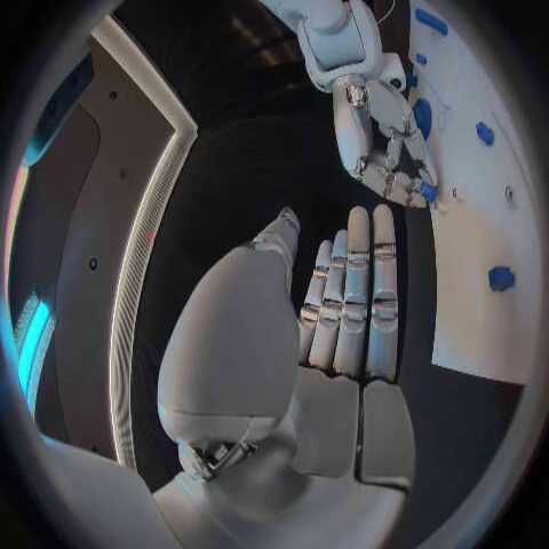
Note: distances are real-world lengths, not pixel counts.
Between the point at (144, 262) and the point at (182, 255), the distance is 46.9 cm.
Between the point at (209, 132) and the point at (144, 262), the one closer to the camera is the point at (144, 262).
The point at (196, 279) lies at a distance from the point at (254, 116) of about 100.0 cm.
The estimated distance from the point at (184, 217) to the point at (177, 153) is 67.8 cm.
Of the point at (184, 217) and the point at (196, 279), the camera is farther from the point at (184, 217).
Between the point at (177, 153) and the point at (182, 255), the lens is nearest to the point at (182, 255).
